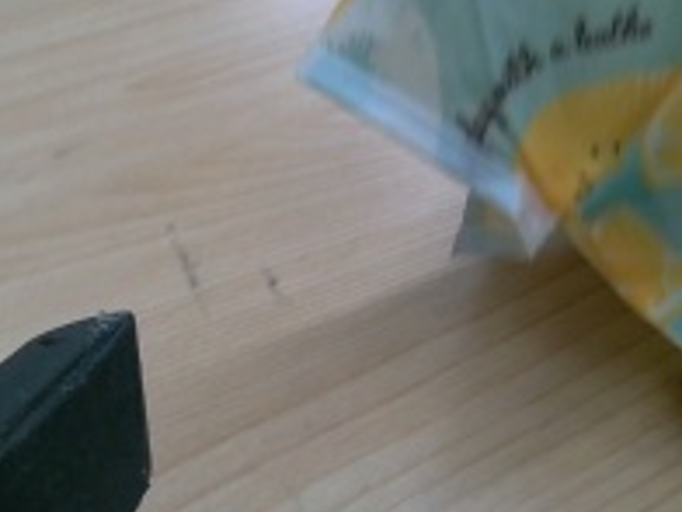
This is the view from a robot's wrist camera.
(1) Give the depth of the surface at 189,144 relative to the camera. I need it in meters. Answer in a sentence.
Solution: From the look of it, the surface at 189,144 is 0.267 m from the camera.
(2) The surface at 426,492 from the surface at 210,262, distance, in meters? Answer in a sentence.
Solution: Going straight from the surface at 426,492 to the surface at 210,262 covers 0.097 m.
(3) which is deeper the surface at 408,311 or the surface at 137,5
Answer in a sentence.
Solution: Comparing how far the surface at 408,311 and the surface at 137,5 are from the camera, the farther is the surface at 137,5.
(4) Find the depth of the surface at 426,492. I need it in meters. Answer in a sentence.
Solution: The depth at the surface at 426,492 is 0.174 m.
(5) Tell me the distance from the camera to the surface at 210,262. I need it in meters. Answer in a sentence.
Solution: The z-distance from the camera to the surface at 210,262 is 0.229 m.
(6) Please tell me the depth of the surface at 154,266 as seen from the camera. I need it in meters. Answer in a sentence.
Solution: The camera is separated from the surface at 154,266 by 0.228 m.
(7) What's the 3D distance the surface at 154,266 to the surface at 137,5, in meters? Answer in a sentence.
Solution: The 3D distance between the surface at 154,266 and the surface at 137,5 comes to 0.156 m.
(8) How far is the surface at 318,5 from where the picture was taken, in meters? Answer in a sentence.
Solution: The surface at 318,5 appears at a camera distance of 0.330 m.
